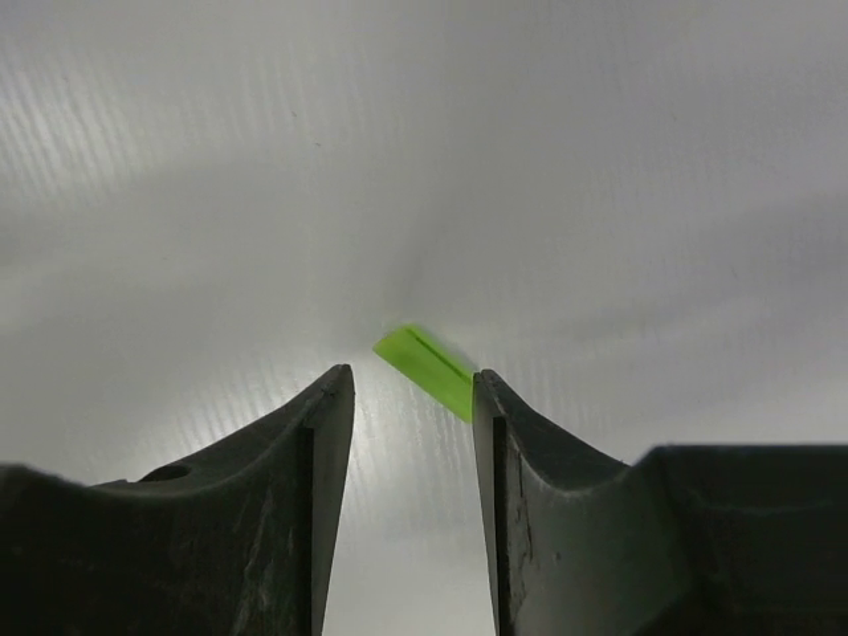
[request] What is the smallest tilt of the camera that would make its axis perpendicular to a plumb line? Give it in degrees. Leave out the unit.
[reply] 75
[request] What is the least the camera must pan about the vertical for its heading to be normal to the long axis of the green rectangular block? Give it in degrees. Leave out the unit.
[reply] 40
